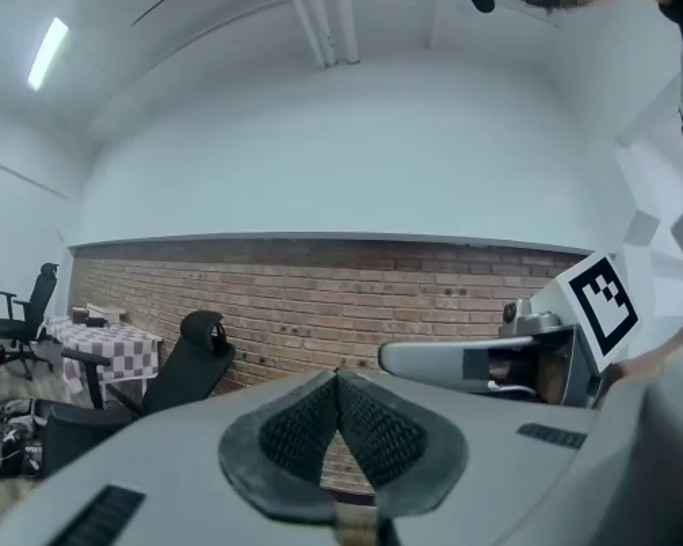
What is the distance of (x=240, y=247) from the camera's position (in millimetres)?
1094

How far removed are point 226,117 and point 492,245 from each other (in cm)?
189.9

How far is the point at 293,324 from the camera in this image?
979 millimetres

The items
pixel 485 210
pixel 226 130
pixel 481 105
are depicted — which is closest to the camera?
pixel 485 210

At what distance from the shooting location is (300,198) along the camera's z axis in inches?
37.01

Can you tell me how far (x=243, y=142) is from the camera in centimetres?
106.7

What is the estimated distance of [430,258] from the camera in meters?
0.942

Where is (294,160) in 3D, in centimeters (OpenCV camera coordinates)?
(-24.4, -59.7, 98.4)

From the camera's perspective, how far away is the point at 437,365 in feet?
0.400

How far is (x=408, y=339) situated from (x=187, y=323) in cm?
106.2

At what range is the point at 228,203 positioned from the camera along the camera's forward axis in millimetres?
1001

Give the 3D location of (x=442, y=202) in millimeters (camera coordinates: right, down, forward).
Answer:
(453, -313, 842)

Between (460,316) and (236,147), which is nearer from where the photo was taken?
(460,316)

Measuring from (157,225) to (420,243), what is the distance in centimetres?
163.8

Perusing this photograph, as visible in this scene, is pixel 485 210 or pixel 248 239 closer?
pixel 485 210

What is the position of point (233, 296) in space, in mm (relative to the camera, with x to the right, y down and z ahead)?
(-597, 130, 1051)

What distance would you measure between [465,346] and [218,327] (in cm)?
106.6

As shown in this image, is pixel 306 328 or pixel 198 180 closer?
pixel 306 328

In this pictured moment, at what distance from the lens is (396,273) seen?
954mm

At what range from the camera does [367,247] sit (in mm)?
992

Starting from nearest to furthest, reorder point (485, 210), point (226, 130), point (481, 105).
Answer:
point (485, 210) < point (481, 105) < point (226, 130)

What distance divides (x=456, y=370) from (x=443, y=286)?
897mm

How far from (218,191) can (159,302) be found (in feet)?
2.927
